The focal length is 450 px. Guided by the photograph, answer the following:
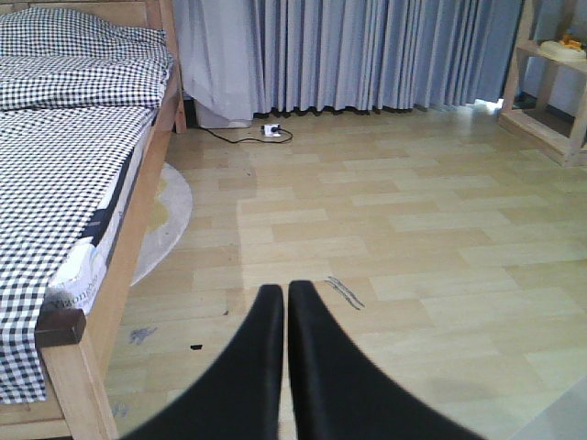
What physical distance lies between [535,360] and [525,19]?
213.0 cm

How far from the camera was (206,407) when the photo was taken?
0.073 meters

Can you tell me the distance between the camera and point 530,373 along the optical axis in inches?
49.16

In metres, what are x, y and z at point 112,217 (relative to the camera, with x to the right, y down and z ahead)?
(-0.367, 0.035, 0.976)

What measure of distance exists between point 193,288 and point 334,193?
81.8 centimetres

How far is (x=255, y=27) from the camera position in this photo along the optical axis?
8.358ft

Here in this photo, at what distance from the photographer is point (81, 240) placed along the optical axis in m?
0.873

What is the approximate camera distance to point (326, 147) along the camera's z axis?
246.7cm

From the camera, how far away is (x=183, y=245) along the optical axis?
5.412 feet

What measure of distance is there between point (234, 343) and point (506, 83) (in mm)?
3206

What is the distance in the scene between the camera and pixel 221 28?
2.404 meters

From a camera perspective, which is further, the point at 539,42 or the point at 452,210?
the point at 539,42

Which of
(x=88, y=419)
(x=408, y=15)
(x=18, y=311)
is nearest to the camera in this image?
(x=18, y=311)

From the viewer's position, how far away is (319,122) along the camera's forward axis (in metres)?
2.803

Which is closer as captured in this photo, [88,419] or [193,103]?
[88,419]

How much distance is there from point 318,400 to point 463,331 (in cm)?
145.5

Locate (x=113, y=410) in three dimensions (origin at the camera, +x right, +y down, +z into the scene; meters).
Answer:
(-0.402, 0.491, 1.078)

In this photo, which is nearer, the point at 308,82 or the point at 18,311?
the point at 18,311

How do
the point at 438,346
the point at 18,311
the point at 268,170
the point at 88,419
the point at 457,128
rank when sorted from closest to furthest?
the point at 18,311 → the point at 88,419 → the point at 438,346 → the point at 268,170 → the point at 457,128

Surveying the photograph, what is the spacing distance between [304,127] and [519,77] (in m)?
1.417

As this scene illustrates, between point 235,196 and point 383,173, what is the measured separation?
0.726 meters

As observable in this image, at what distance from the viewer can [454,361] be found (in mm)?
1280

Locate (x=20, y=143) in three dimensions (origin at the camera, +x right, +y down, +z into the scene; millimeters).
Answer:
(-665, -146, 1157)
